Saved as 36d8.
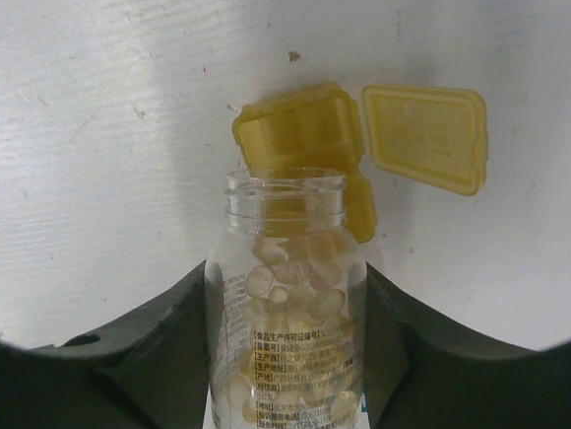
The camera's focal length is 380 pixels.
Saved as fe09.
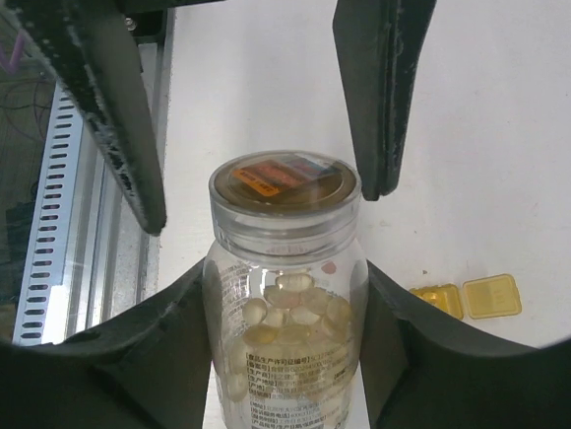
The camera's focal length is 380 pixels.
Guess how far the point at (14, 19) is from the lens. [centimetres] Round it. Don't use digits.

eight centimetres

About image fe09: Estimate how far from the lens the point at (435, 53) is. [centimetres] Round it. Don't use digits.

thirty-nine centimetres

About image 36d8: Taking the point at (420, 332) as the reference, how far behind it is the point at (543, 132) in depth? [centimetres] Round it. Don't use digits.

seven centimetres

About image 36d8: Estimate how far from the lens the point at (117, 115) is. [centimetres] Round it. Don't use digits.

fifteen centimetres

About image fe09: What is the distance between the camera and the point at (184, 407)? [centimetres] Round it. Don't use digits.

ten centimetres

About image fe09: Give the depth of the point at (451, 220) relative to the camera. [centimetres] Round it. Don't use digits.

thirty-three centimetres

